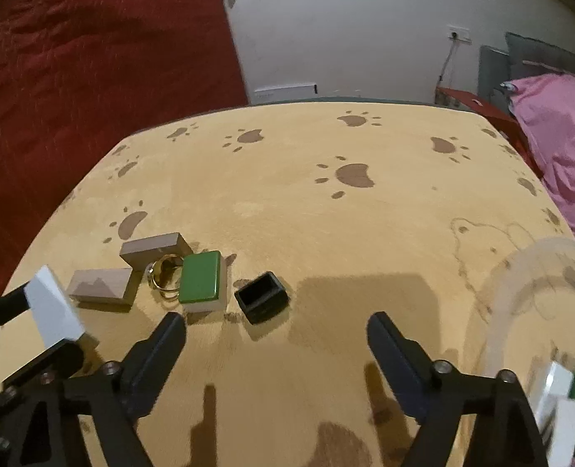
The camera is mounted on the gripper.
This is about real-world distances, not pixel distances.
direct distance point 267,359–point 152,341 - 8.0 cm
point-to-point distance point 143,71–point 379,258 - 81.1 cm
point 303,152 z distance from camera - 28.7 cm
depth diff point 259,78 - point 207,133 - 105.7 cm
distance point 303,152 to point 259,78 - 148.2 cm
